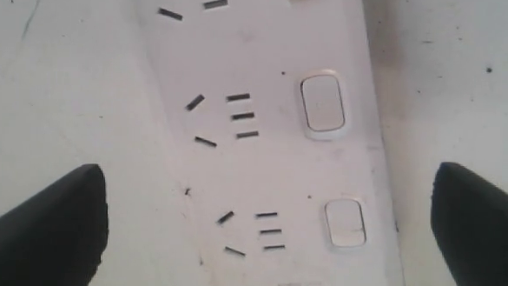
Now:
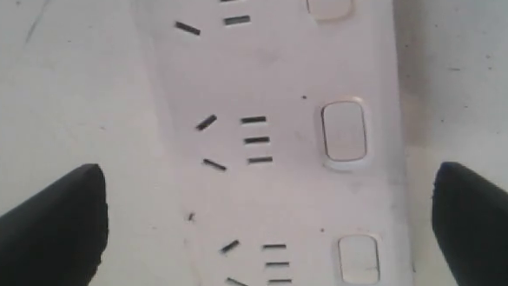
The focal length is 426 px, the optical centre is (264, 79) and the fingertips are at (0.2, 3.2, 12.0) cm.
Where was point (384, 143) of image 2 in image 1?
[360, 111]
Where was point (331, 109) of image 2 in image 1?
[309, 83]
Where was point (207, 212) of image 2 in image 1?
[202, 187]
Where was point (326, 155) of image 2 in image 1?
[307, 126]
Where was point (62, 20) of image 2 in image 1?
[55, 15]
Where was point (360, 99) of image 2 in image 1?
[335, 72]
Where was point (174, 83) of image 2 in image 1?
[162, 67]
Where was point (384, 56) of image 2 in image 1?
[353, 30]
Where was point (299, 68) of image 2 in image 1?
[276, 46]
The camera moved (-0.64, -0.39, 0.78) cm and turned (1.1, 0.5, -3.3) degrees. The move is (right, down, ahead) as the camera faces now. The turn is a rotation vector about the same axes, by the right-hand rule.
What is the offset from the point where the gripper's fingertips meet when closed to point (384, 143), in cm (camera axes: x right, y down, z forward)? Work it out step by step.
In image 1: (360, 111)
Lens distortion: small
Corrected for the turn = (360, 111) rotated by (-1.1, -0.5, 3.3) degrees = (354, 125)
Disparity in x = 354 - 384 = -30 px
Pixels from centre = 354 - 264 = 90 px
Depth = (focal length · move right - pixels from centre · move ahead) / disparity = (426 · (-0.64) - 90 · 0.78) / (-30) = (-272.64 - 70.2) / (-30) = -342.84 / (-30) = 11.4 cm
Right of the camera = (x - centre x) · depth / focal length = (384 - 264) · 11.4 / 426 = 3.2 cm
Down from the camera = (y - centre y) · depth / focal length = (143 - 79) · 11.4 / 426 = 1.7 cm
From the fingertips = (right, down, depth) - fingertips = (3.2, 1.7, 11.4) - (0.2, 3.2, 12.0) = (3.0, -1.5, -0.6) cm
Is that point where the fingertips would close? maybe
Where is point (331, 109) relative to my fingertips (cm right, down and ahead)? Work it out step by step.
In image 1: (309, 83)
Lens distortion: small
Corrected for the turn = (309, 83) rotated by (-1.1, -0.5, 3.3) degrees = (305, 94)
Disparity in x = 305 - 331 = -26 px
Pixels from centre = 305 - 264 = 41 px
Depth = (focal length · move right - pixels from centre · move ahead) / disparity = (426 · (-0.64) - 41 · 0.78) / (-26) = (-272.64 - 31.98) / (-26) = -304.62 / (-26) = 11.7 cm
Right of the camera = (x - centre x) · depth / focal length = (331 - 264) · 11.7 / 426 = 1.8 cm
Down from the camera = (y - centre y) · depth / focal length = (109 - 79) · 11.7 / 426 = 0.8 cm
From the fingertips = (right, down, depth) - fingertips = (1.8, 0.8, 11.7) - (0.2, 3.2, 12.0) = (1.6, -2.4, -0.3) cm
Is that point where the fingertips would close? no
